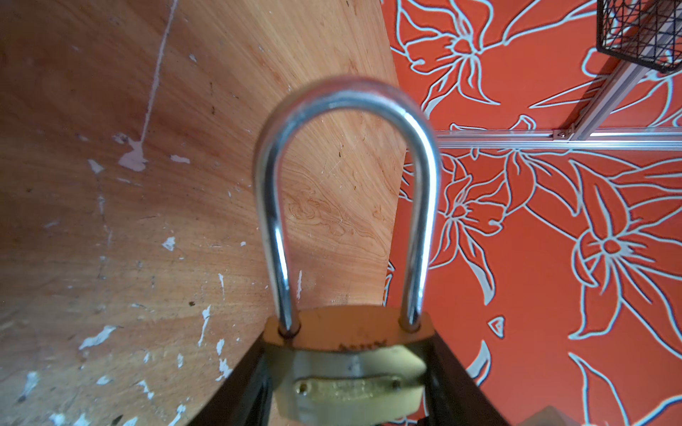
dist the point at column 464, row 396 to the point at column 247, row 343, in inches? approx 7.0in
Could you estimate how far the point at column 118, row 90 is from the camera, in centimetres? It's about 10.5cm away.
